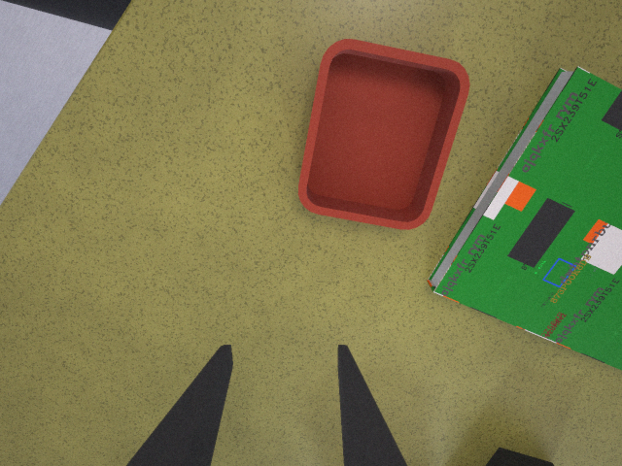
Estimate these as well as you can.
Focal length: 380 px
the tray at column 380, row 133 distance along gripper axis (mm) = 141
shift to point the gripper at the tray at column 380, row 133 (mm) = 49 right and 49 up
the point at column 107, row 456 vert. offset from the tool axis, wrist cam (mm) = 230 down
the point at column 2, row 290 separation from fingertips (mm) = 268
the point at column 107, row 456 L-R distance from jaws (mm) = 173 left
